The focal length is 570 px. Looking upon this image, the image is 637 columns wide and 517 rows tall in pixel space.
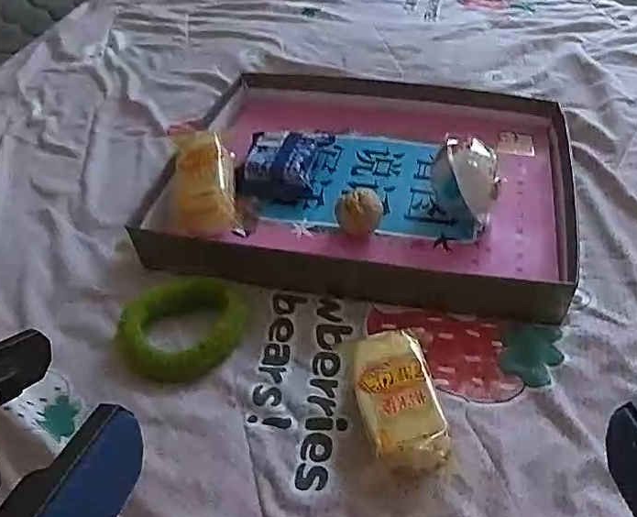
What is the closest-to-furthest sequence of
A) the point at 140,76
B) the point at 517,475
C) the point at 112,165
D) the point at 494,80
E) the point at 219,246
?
the point at 517,475
the point at 219,246
the point at 112,165
the point at 494,80
the point at 140,76

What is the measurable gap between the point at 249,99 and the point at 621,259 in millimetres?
369

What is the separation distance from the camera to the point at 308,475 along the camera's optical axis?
0.268 meters

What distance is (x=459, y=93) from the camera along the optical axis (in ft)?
1.591

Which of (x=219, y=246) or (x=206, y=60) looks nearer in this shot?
(x=219, y=246)

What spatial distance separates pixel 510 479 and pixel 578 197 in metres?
0.254

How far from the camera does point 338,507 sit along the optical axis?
25.1cm

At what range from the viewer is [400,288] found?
0.346 metres

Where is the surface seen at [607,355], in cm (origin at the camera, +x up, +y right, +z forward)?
(-5.9, 17.2, 30.3)

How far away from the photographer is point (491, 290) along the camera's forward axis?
32.7cm

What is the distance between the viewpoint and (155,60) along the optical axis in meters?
0.631

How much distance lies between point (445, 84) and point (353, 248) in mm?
243

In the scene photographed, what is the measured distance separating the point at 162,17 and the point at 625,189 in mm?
635

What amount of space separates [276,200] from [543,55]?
0.363m

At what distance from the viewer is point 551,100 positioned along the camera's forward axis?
1.656ft

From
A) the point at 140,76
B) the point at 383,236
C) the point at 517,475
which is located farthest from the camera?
the point at 140,76

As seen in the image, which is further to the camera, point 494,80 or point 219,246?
point 494,80

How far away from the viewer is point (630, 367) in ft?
0.960

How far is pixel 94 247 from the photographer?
412 mm

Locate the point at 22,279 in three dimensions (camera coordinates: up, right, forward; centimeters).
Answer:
(-1.6, -22.4, 38.4)

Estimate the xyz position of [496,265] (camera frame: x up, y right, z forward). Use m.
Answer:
(-0.005, 0.119, 0.365)

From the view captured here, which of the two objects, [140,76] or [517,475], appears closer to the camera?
[517,475]

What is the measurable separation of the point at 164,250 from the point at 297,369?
131 mm
